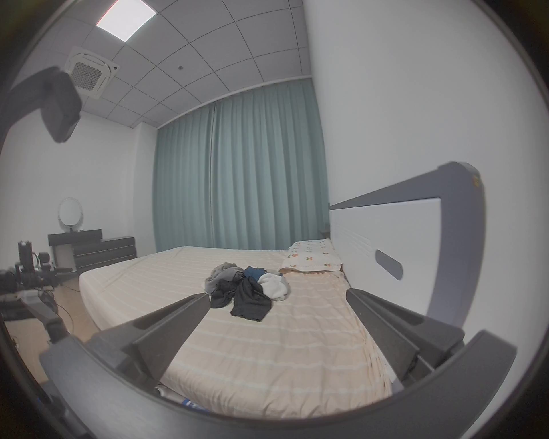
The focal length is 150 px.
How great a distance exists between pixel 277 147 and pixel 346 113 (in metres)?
1.428

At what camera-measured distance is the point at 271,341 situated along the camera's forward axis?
1.289 feet

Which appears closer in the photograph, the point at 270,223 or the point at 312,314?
the point at 312,314

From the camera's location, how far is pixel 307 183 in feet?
6.085

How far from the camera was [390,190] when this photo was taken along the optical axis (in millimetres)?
300

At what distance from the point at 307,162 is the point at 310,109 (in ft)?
2.670

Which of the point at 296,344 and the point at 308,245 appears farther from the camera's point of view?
the point at 308,245

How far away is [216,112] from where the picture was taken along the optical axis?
83.44 inches

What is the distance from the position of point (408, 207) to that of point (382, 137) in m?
0.214

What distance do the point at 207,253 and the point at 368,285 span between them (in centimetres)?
159.5

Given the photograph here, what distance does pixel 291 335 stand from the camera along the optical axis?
0.414m

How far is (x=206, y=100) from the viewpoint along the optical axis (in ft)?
6.853

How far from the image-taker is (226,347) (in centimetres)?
35.8

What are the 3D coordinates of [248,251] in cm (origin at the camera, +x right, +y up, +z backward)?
(-29.6, -36.2, -168.3)

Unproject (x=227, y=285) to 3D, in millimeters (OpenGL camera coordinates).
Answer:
(-247, -346, -724)

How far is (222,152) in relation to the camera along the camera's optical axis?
211.2cm

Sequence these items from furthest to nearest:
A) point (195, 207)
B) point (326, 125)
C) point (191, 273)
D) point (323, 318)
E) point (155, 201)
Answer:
point (155, 201), point (195, 207), point (326, 125), point (191, 273), point (323, 318)

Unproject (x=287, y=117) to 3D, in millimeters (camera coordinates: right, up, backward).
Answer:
(199, 1454, -1848)

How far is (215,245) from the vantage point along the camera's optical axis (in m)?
2.217

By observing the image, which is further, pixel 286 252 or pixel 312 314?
pixel 286 252

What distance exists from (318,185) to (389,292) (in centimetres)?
168.9

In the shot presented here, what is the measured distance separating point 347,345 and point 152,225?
11.766ft

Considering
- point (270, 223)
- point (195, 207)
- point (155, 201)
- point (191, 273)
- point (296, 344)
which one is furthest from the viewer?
point (155, 201)
